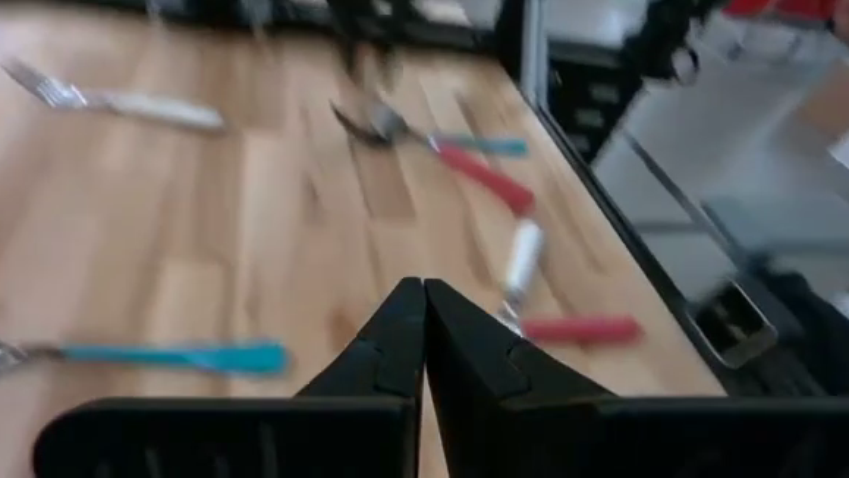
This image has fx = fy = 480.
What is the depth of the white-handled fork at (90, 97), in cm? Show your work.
Actual size ≈ 18.0 cm
Opposite edges: (12, 78), (223, 129)
Size in pixels = sqrt((223 - 12)^2 + (129 - 78)^2) = 217 px
Depth = focal length * actual size / size in pixels = 480 * 18.0 / 217 = 39.8 cm
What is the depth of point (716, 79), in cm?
335.7
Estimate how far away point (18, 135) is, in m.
0.348
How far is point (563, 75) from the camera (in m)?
0.642
